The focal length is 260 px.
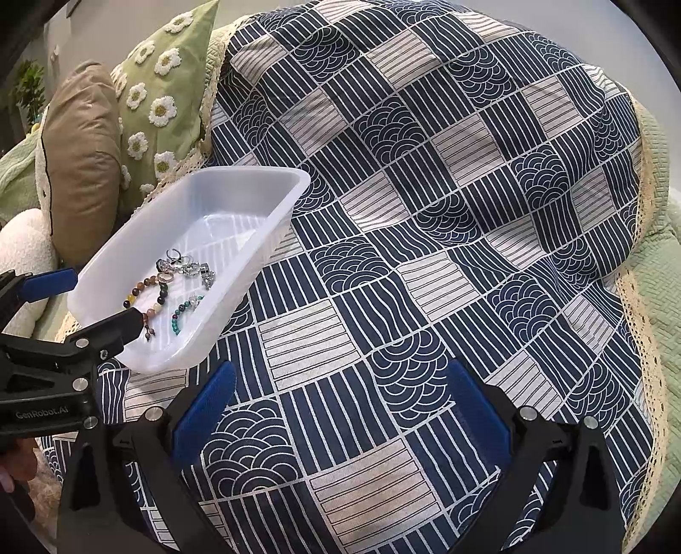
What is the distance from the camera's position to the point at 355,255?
29.7 centimetres

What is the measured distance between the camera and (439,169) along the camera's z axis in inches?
11.59

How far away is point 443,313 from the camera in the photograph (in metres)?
0.24

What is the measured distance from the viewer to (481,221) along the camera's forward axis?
301mm

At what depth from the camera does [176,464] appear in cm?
5.0

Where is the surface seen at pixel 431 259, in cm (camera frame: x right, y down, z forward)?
(10.6, -2.8, 28.8)

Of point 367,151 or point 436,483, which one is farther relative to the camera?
point 367,151

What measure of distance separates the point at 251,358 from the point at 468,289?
0.23m

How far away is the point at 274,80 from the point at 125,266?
12.31 inches

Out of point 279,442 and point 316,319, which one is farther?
point 316,319

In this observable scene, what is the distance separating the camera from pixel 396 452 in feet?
0.52

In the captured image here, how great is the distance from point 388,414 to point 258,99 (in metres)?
0.42

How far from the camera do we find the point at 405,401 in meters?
0.19

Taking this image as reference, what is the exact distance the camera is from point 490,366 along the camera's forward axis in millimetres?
200

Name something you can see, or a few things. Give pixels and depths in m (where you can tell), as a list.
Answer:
- translucent white plastic tray (273, 188): 0.321 m
- brown cushion (77, 171)
- turquoise bead bracelet (175, 323)
- brown bead bracelet (149, 298)
- green daisy cushion (166, 94): 0.237 m

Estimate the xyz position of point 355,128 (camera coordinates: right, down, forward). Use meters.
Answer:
(0.021, -0.199, 0.297)

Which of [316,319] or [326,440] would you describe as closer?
[326,440]

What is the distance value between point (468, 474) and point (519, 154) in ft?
1.14
